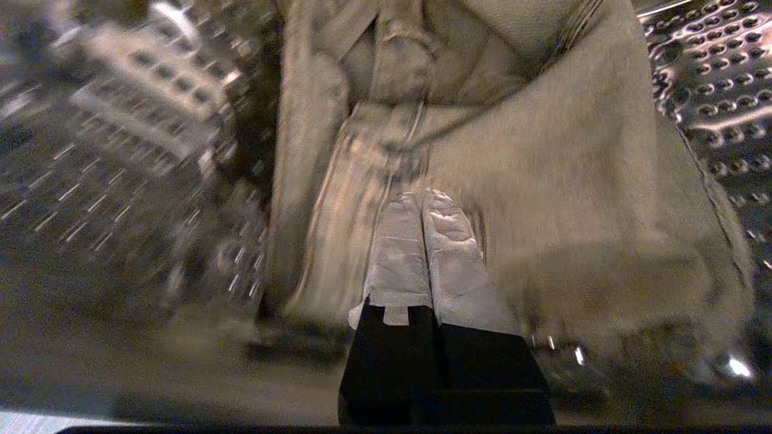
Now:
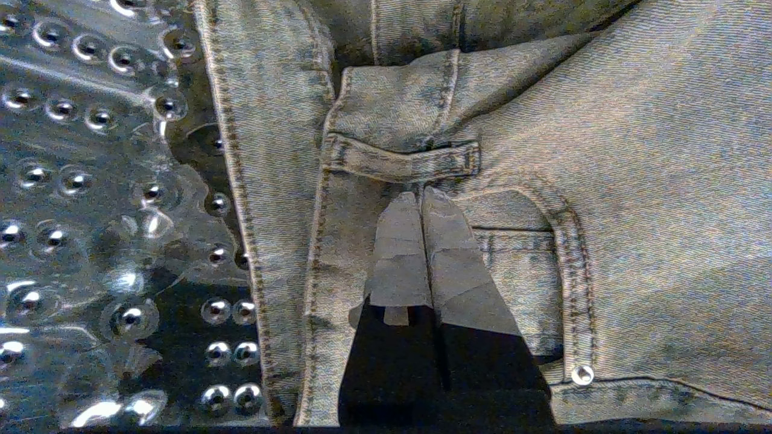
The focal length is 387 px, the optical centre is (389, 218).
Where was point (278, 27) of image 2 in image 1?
[324, 74]
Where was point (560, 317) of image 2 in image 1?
hidden
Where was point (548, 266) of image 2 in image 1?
hidden
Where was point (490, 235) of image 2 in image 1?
hidden
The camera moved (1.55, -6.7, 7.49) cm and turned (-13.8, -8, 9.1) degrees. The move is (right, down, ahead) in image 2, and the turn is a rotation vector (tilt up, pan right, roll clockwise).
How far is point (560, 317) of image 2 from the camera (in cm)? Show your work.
Same point in image 1: hidden, so can't triangulate
Depth: about 15.3 cm
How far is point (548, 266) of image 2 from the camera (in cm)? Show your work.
Same point in image 1: hidden, so can't triangulate
Depth: about 15.4 cm
